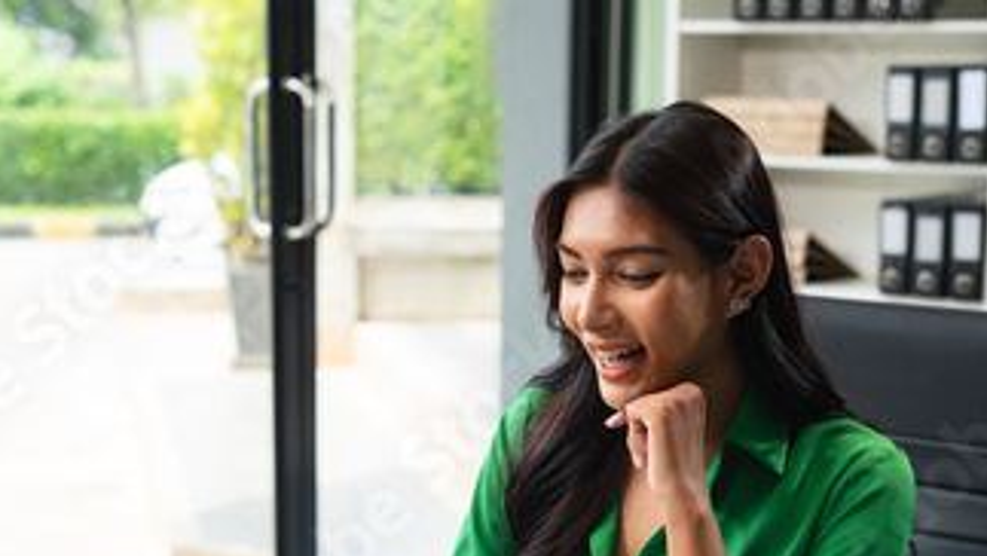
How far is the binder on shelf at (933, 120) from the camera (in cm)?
393.6
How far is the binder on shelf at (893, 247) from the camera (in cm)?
400.8
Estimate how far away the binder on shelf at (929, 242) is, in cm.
396.3
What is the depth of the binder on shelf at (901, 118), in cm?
397.5
